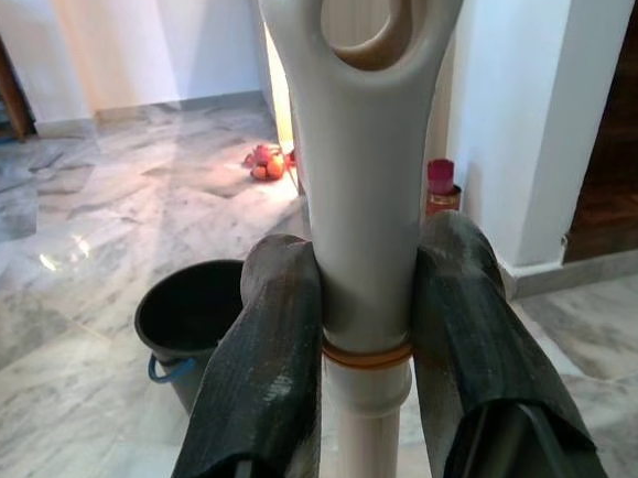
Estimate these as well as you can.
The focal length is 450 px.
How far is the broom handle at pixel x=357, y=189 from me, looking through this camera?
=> 73 mm.
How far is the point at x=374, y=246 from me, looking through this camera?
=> 78 mm.
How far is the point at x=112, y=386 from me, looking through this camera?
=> 1103 mm.
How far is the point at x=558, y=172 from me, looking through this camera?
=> 1072 mm.
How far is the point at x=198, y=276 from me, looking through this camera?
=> 1034 mm.
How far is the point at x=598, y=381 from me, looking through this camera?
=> 1017 mm.
